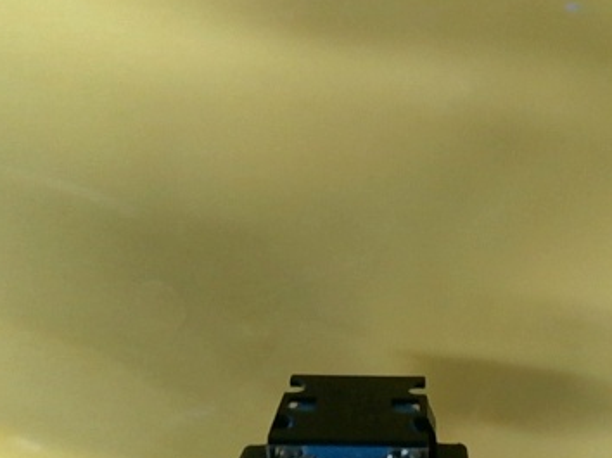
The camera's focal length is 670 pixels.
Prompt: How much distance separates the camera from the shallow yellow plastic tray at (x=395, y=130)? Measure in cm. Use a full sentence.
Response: The z-distance from the camera to the shallow yellow plastic tray at (x=395, y=130) is 14.7 centimetres.

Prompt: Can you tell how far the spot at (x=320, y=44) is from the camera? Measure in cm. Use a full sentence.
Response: The distance from the camera to the spot at (x=320, y=44) is 14.6 centimetres.

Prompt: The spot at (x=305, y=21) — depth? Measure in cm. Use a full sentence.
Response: The camera sees the spot at (x=305, y=21) at a depth of 14.5 centimetres.

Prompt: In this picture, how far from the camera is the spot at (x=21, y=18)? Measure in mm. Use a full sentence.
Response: In this image, the depth of the spot at (x=21, y=18) is roughly 174 millimetres.

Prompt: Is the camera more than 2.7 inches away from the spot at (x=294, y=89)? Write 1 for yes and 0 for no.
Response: 1

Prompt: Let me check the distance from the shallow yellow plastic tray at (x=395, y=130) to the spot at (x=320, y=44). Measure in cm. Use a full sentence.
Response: Between the shallow yellow plastic tray at (x=395, y=130) and the spot at (x=320, y=44), the distance is 2.5 centimetres.

